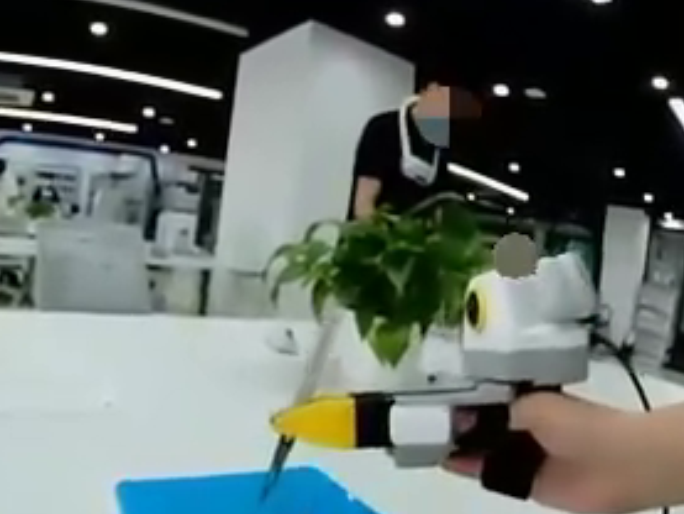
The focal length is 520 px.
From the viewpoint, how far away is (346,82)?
11.655 ft

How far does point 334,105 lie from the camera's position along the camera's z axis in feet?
11.479

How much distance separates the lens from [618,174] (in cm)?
500.3

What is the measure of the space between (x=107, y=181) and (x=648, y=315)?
243.54 inches

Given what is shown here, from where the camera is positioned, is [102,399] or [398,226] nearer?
[102,399]

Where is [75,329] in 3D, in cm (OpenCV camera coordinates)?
(-50.9, 13.8, 90.3)

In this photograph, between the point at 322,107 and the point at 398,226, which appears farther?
the point at 322,107

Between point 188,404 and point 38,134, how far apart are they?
5114mm

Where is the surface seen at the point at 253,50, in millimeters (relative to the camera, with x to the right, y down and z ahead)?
(-646, -1698, 4012)

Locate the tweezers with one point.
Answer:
(275, 470)

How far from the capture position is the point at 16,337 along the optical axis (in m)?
0.762

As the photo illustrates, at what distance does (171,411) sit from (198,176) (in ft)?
15.771

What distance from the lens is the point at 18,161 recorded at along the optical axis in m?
4.449

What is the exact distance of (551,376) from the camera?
0.882 ft

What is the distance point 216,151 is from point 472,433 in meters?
5.284

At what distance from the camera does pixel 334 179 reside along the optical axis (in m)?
3.498

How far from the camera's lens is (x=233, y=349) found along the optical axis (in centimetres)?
98.2

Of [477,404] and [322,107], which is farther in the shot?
[322,107]
